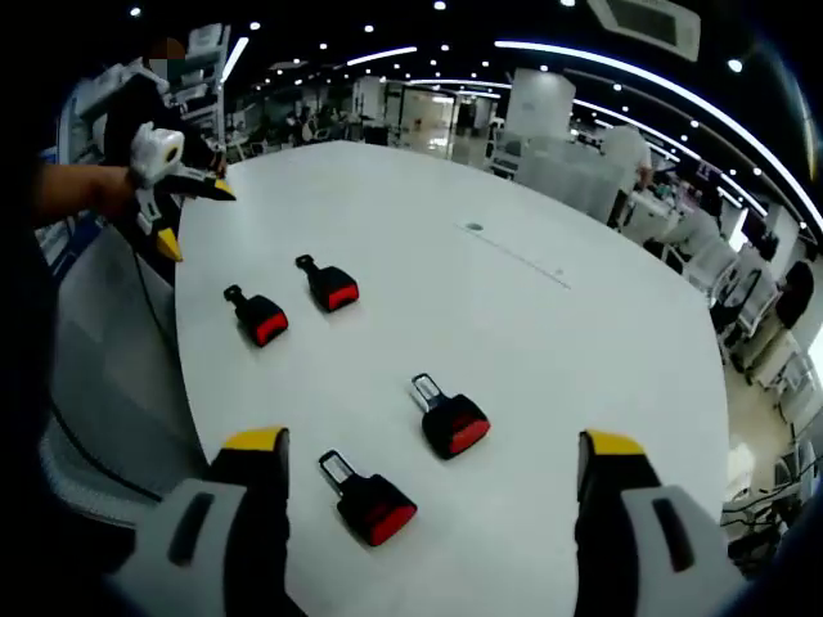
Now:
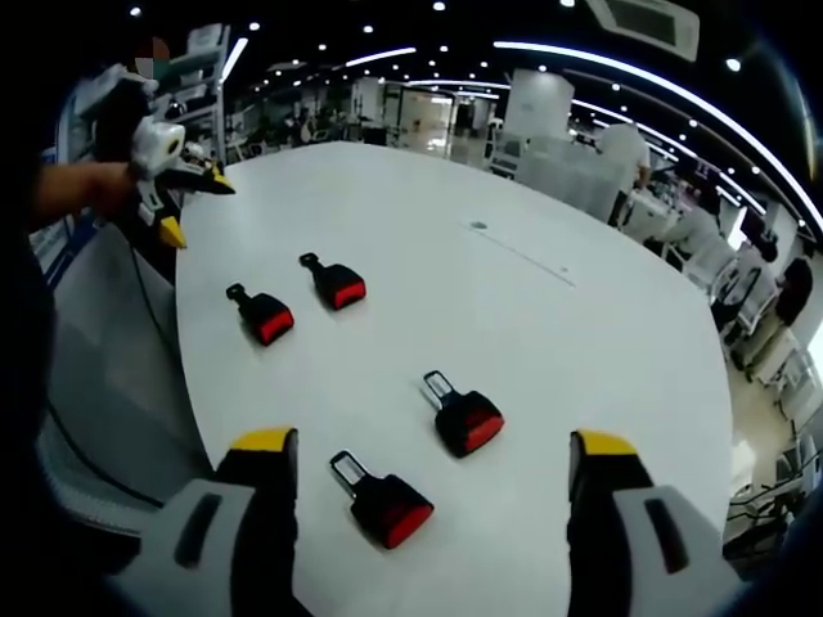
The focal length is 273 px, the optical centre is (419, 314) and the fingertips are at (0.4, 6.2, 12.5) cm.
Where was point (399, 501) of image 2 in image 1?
[382, 501]
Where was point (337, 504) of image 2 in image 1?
[326, 502]
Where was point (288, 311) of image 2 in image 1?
[282, 313]
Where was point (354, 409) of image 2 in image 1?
[344, 410]
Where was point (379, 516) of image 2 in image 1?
[363, 514]
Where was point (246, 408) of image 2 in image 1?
[242, 408]
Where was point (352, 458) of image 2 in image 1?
[340, 457]
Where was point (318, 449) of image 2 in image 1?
[308, 450]
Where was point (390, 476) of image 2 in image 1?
[375, 475]
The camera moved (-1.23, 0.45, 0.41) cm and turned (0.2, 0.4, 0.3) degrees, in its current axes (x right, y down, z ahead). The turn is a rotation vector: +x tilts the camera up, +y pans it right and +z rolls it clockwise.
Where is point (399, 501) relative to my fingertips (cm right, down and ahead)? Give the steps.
Match in image 1: (382, 501)
Lens distortion: too large to triangulate
Estimated depth ≈ 16.1 cm
Right of the camera ≈ -1.5 cm
Down from the camera ≈ 13.4 cm
Offset = (right, down, depth) − fingertips = (-1.5, 13.4, 16.1) − (0.4, 6.2, 12.5) = (-1.9, 7.2, 3.6) cm
Would the fingertips close on that exact spot? no
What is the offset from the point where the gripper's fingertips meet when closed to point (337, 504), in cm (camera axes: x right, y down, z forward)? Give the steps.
Match in image 1: (326, 502)
Lens distortion: too large to triangulate
Estimated depth ≈ 17.2 cm
Right of the camera ≈ -6.6 cm
Down from the camera ≈ 15.2 cm
Offset = (right, down, depth) − fingertips = (-6.6, 15.2, 17.2) − (0.4, 6.2, 12.5) = (-7.0, 9.0, 4.7) cm
Would the fingertips close on that exact spot? no
